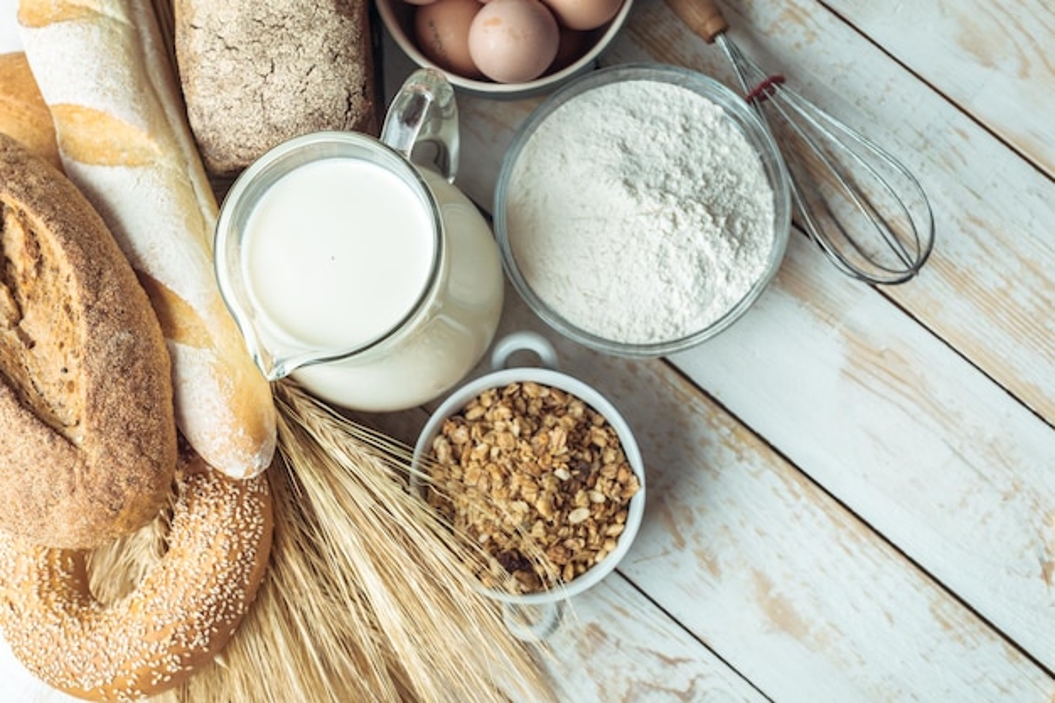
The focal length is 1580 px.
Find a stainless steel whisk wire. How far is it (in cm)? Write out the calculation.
Position in the image: (840, 132)
Opposite edges: (723, 34), (914, 275)
Apparent size = sqrt((914 - 723)^2 + (275 - 34)^2) = 308 px
Physical size ≈ 16.7 cm
Depth = focal length * physical size / apparent size = 1580 * 16.7 / 308 = 85.7 cm
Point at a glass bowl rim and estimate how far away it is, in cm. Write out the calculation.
Position in the image: (742, 123)
Opposite edges: (536, 312), (745, 103)
Apparent size = sqrt((745 - 536)^2 + (312 - 103)^2) = 296 px
Physical size ≈ 15.5 cm
Depth = focal length * physical size / apparent size = 1580 * 15.5 / 296 = 82.7 cm
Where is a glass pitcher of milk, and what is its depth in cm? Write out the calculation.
Position in the image: (364, 258)
Opposite edges: (351, 407), (415, 73)
Apparent size = sqrt((415 - 351)^2 + (407 - 73)^2) = 340 px
Physical size ≈ 15.7 cm
Depth = focal length * physical size / apparent size = 1580 * 15.7 / 340 = 73.0 cm
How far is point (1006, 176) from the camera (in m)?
0.858
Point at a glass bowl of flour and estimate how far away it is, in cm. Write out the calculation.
Position in the image: (642, 209)
Opposite edges: (508, 273), (774, 145)
Apparent size = sqrt((774 - 508)^2 + (273 - 145)^2) = 295 px
Physical size ≈ 15.3 cm
Depth = focal length * physical size / apparent size = 1580 * 15.3 / 295 = 81.9 cm
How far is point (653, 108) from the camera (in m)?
0.823
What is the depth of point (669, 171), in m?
0.804
